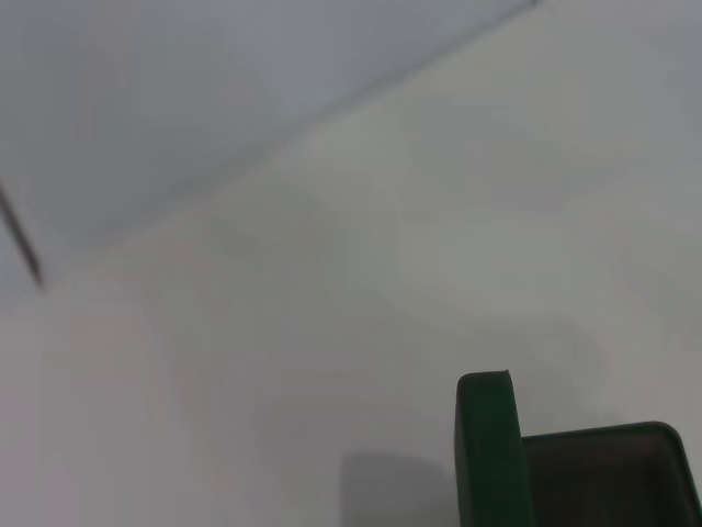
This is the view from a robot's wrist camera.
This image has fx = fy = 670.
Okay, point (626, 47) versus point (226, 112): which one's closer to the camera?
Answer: point (226, 112)
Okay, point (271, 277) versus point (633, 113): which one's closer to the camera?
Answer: point (271, 277)
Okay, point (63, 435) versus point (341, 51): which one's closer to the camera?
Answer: point (63, 435)
